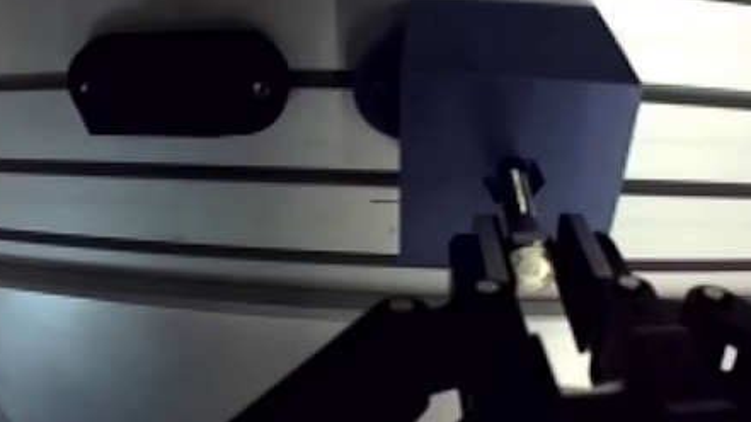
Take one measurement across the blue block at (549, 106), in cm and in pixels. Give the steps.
True size ≈ 7.9 cm
Endpoints: (396, 138), (643, 88)
Apparent size = √((643 − 396)² + (138 − 88)²) = 252 px
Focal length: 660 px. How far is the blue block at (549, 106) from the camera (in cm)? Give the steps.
Distance = focal length × true size ÷ apparent size = 660 × 7.9 ÷ 252 = 20.7 cm
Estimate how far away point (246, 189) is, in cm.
30.6
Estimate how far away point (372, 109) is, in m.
0.267
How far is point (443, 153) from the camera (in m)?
0.207
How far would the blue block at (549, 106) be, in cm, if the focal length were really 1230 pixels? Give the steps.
Distance = focal length × true size ÷ apparent size = 1230 × 7.9 ÷ 252 = 38.6 cm
